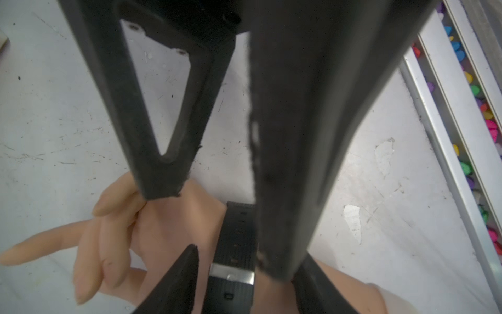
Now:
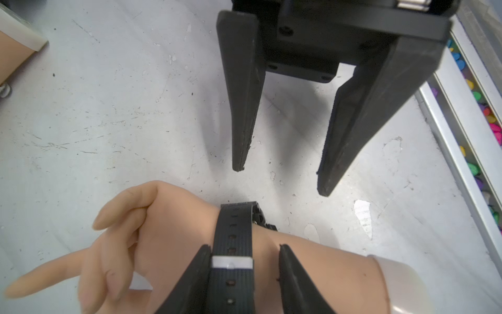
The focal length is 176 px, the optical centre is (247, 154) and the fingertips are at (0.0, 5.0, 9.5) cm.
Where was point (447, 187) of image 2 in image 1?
[438, 189]
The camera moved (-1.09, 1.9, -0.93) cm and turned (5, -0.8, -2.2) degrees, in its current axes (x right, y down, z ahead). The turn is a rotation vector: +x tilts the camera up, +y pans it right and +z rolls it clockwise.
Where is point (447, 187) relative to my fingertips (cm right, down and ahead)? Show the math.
Same point in image 1: (438, 189)
Lens distortion: small
Without the rotation = (438, 189) rotated by (-5, 0.8, 2.2) degrees = (446, 214)
Shift in y = 214 - 187 = 27 px
Pixels from centre = 214 - 154 = 60 px
Depth = (focal length × move down - pixels from centre × move ahead) / shift = (176 × 1.9 - 60 × (-0.93)) / 27 = (334.4 - (-55.8)) / 27 = 390.2 / 27 = 14.5 cm
Right of the camera ≈ 16.5 cm
Down from the camera ≈ 2.5 cm
From the fingertips = (right, down, depth) - fingertips = (16.5, 2.5, 14.5) - (0.0, 5.0, 9.5) = (16.5, -2.5, 5.0) cm
If I closed now, would that point be between the fingertips? no
